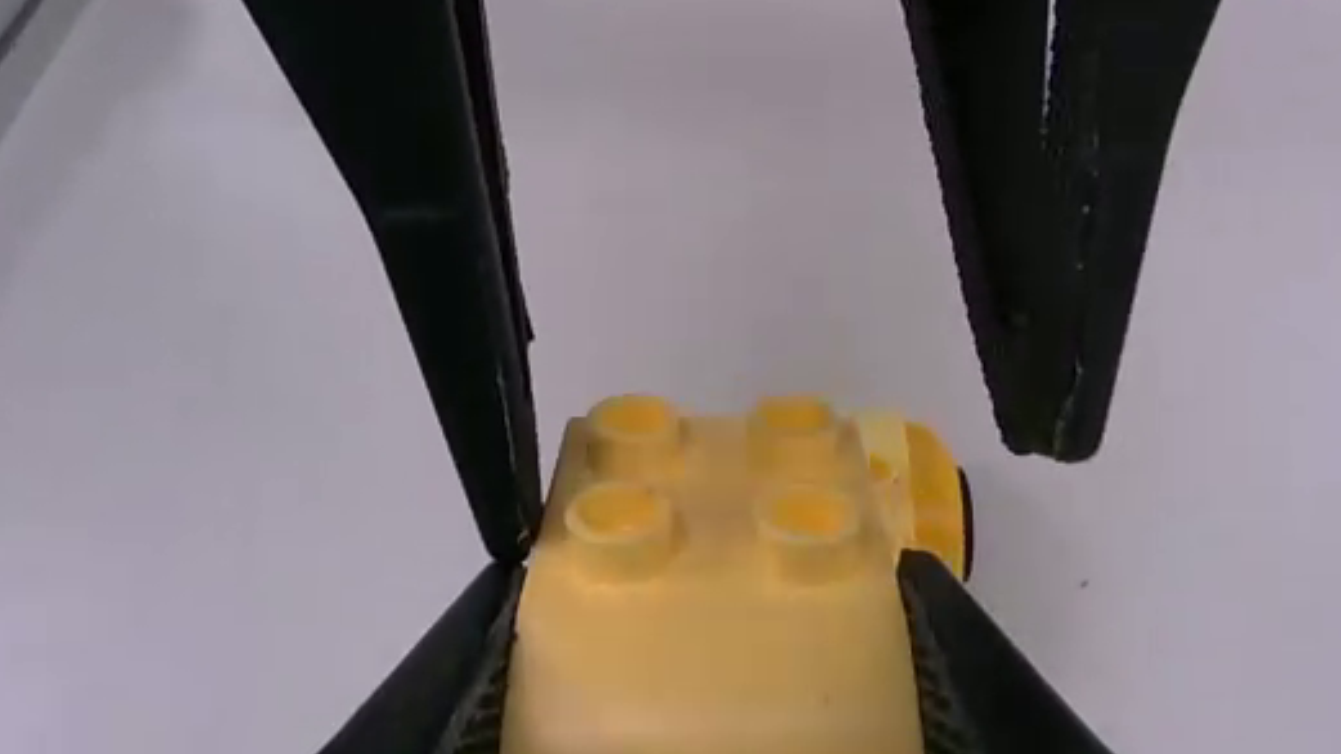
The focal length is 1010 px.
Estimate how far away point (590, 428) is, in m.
0.10
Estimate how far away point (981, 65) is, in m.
0.12
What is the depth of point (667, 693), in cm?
7.4
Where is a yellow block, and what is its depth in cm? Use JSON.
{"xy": [714, 693], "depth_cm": 7.4}
